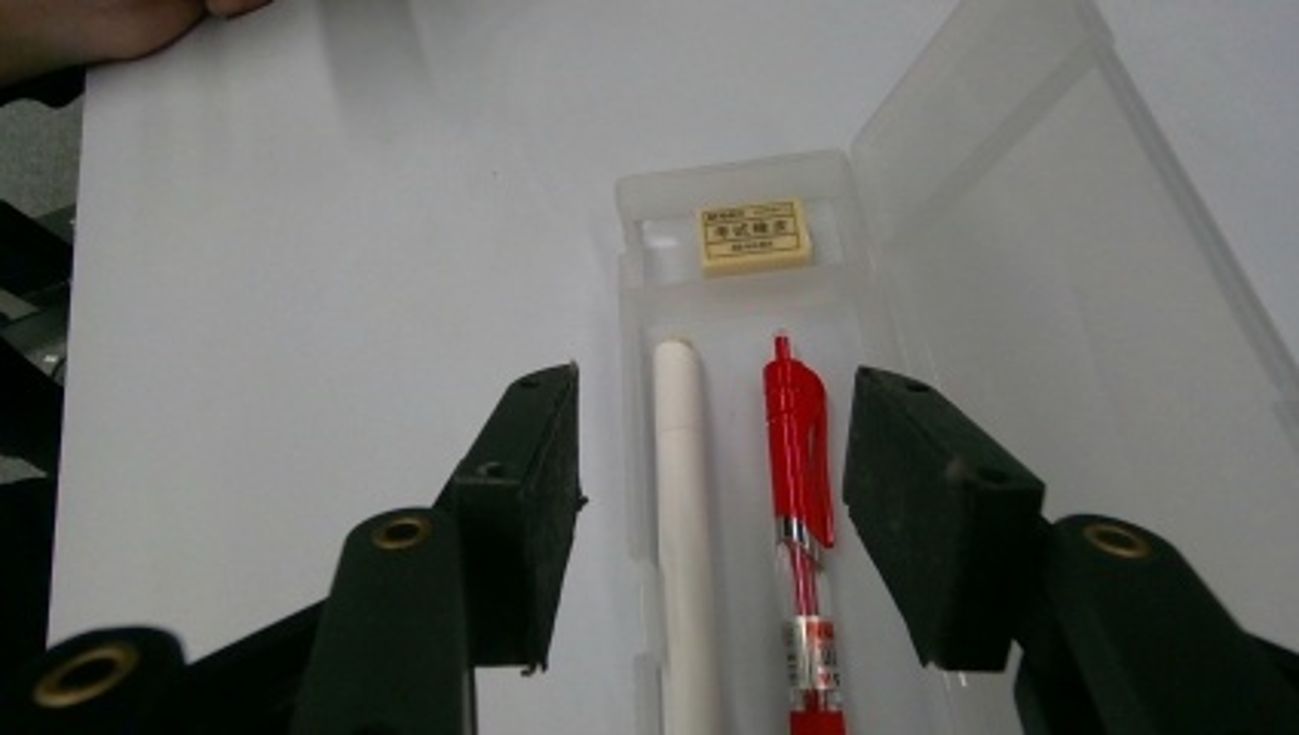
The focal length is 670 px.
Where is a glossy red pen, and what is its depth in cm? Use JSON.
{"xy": [798, 473], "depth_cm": 16.5}
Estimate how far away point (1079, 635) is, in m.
0.058
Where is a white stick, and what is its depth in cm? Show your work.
Position in the image: (684, 506)
Edges: (660, 538), (709, 536)
Apparent size = √((709 - 660)² + (538 - 536)²) = 49 px
Real size ≈ 1.2 cm
Distance from the camera = focal length × real size / apparent size = 670 × 1.2 / 49 = 16.4 cm
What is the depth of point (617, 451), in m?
0.187
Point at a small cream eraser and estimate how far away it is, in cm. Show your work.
Position in the image: (752, 234)
Edges: (703, 243), (806, 230)
Apparent size = √((806 - 703)² + (243 - 230)²) = 104 px
Real size ≈ 3.1 cm
Distance from the camera = focal length × real size / apparent size = 670 × 3.1 / 104 = 20.0 cm
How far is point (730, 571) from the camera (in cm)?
16.9
